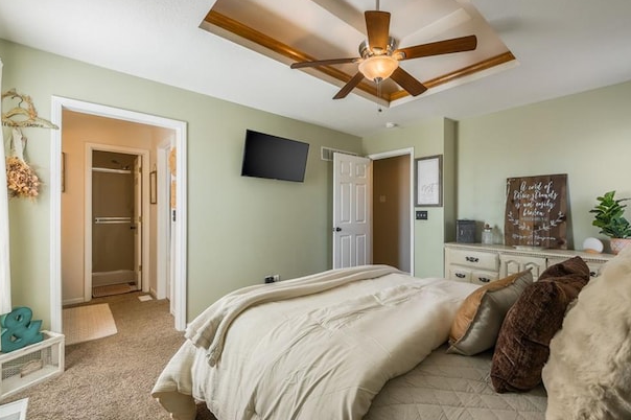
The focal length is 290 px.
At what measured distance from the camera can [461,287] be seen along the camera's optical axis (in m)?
1.92

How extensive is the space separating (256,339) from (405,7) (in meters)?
2.26

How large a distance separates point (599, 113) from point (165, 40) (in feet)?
12.9

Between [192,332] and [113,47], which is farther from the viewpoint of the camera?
[113,47]

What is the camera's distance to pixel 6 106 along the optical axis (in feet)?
7.08

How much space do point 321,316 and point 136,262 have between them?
4426 mm

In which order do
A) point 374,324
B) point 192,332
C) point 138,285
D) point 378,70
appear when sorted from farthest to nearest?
1. point 138,285
2. point 378,70
3. point 192,332
4. point 374,324

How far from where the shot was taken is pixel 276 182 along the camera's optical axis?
12.0 ft

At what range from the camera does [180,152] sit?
295cm

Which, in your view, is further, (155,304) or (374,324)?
(155,304)

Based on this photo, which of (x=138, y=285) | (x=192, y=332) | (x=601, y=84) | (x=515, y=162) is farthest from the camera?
(x=138, y=285)

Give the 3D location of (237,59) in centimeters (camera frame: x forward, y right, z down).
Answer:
(235, -62, -122)

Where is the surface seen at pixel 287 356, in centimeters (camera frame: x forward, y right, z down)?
(114, -11, 57)

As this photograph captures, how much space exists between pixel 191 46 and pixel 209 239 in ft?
5.98

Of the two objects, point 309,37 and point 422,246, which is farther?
point 422,246

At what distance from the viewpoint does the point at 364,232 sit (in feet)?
14.6

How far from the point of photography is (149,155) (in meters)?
4.38

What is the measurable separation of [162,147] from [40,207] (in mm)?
1837

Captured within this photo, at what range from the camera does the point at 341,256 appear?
411 centimetres

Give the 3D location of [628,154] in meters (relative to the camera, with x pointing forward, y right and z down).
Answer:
(2.60, 2.90, -0.52)

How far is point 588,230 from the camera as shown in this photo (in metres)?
2.82

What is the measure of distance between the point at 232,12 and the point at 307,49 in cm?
69

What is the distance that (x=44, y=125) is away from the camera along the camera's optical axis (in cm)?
229
